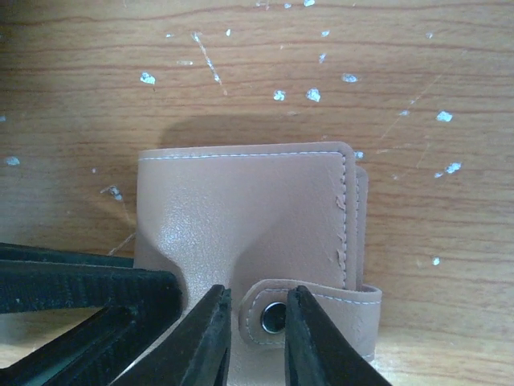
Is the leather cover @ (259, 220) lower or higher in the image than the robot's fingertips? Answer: Higher.
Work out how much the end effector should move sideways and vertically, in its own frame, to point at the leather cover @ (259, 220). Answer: Left 1 mm / up 20 mm.
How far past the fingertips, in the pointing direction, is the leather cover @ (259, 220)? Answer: 12 mm.
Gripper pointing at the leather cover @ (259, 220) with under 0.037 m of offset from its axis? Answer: Yes.
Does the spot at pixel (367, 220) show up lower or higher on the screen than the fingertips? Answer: Higher.
